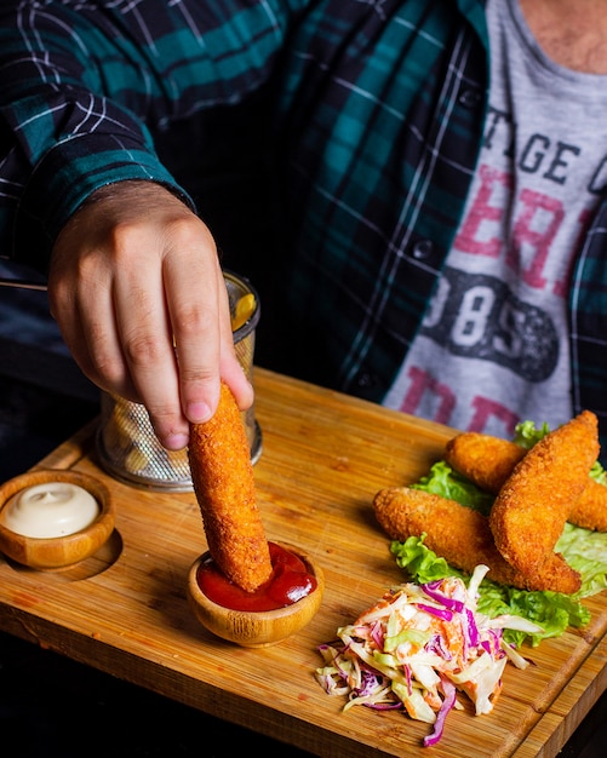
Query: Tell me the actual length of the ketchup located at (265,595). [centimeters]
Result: approximately 5.6 cm
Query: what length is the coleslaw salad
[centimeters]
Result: approximately 10.8 cm
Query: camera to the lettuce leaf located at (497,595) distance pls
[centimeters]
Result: approximately 77.0 cm
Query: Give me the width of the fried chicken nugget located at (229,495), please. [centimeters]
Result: approximately 2.8 cm
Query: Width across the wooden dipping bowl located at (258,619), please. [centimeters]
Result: approximately 5.9 cm
